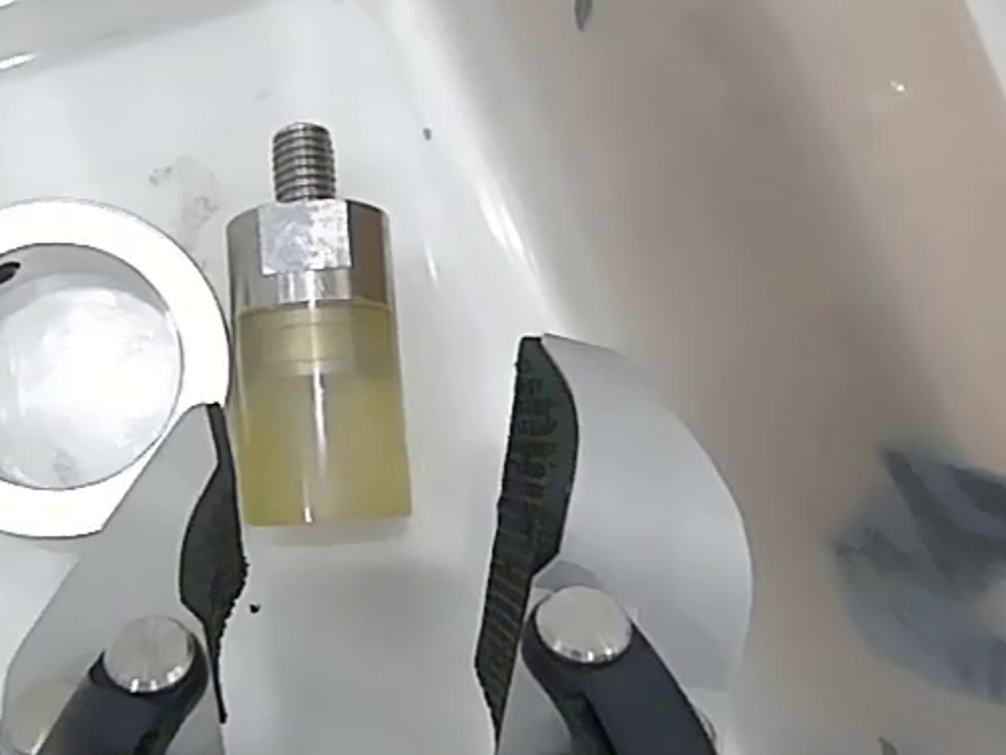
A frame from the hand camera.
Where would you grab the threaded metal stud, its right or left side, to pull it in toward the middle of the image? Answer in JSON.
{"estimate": "right"}
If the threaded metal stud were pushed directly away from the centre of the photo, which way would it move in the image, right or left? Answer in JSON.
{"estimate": "left"}
